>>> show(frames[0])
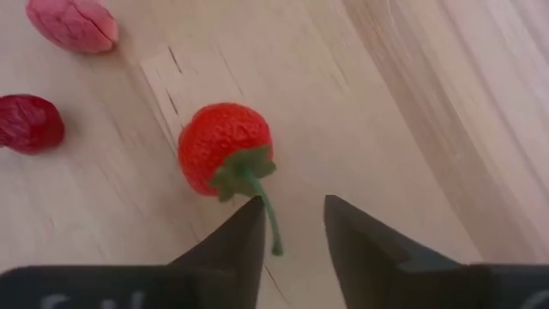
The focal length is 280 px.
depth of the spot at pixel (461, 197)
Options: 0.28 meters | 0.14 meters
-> 0.14 meters
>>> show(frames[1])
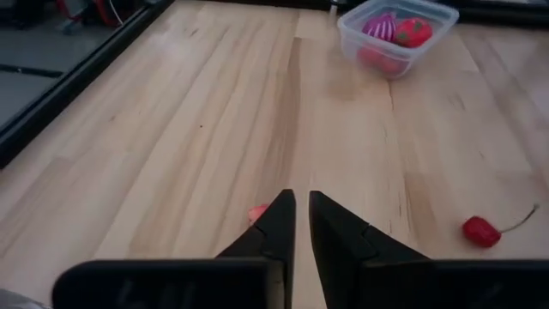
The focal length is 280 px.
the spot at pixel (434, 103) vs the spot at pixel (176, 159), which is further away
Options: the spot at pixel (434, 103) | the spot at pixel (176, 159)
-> the spot at pixel (434, 103)
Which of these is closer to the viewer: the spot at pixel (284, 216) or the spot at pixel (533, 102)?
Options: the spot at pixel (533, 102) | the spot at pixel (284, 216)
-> the spot at pixel (284, 216)
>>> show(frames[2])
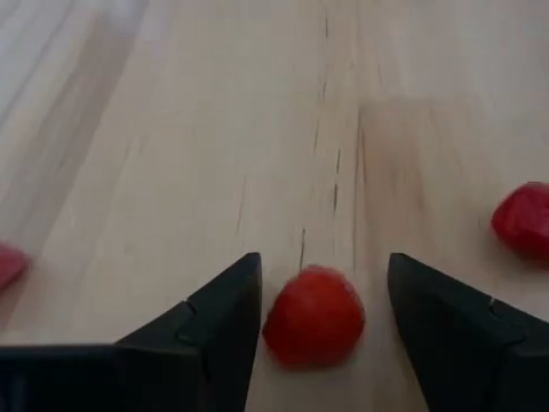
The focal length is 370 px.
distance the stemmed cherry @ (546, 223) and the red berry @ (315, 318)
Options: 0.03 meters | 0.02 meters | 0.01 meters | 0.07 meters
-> 0.07 meters
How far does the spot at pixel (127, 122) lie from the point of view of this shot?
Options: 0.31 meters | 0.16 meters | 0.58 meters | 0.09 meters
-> 0.16 meters
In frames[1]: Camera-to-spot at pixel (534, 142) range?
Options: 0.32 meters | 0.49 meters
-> 0.32 meters
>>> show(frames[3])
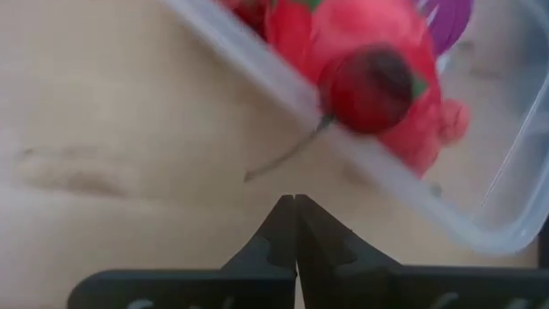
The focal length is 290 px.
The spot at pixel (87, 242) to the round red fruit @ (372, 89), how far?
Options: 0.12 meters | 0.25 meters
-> 0.12 meters
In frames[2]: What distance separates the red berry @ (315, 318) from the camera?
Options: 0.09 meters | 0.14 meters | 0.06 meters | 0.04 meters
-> 0.09 meters
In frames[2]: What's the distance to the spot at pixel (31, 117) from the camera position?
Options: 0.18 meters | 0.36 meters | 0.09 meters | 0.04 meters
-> 0.18 meters
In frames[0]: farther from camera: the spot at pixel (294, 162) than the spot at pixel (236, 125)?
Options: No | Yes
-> Yes
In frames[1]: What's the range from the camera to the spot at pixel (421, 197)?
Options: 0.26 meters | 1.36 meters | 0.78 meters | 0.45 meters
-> 0.26 meters
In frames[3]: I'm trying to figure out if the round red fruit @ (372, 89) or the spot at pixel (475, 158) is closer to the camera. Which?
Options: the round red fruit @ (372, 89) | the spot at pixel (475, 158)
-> the round red fruit @ (372, 89)
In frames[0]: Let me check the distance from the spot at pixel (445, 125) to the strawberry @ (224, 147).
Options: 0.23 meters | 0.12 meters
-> 0.12 meters
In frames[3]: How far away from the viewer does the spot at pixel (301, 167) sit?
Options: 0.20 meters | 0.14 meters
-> 0.14 meters
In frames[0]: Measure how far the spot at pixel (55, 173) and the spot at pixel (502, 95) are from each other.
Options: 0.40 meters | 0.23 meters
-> 0.23 meters
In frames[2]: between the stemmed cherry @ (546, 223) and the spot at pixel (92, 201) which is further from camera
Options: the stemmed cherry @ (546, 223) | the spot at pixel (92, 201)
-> the spot at pixel (92, 201)
